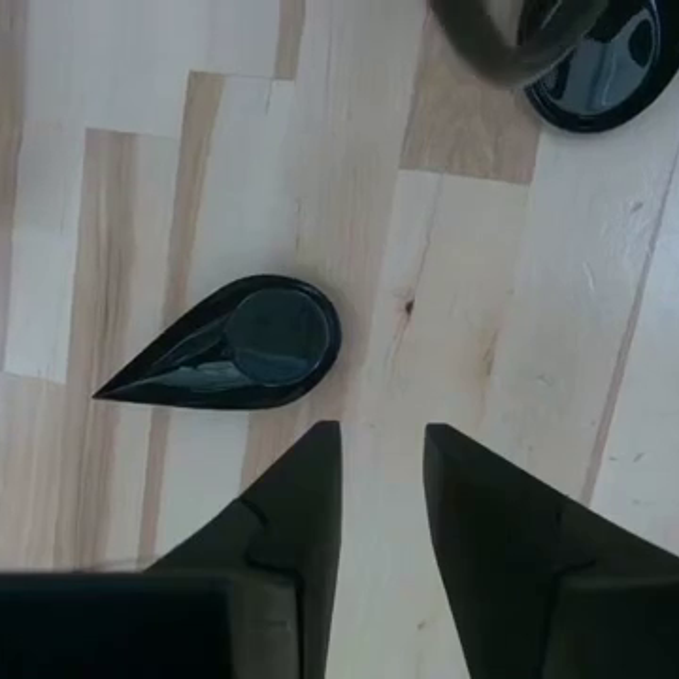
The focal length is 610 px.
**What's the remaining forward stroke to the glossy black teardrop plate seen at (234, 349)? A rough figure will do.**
0.12m

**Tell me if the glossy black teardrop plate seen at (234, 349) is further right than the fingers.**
no

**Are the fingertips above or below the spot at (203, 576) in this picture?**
above

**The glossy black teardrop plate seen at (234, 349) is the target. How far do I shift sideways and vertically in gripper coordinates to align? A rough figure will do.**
left 0.05m / down 0.03m

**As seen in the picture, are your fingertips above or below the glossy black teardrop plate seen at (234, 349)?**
below

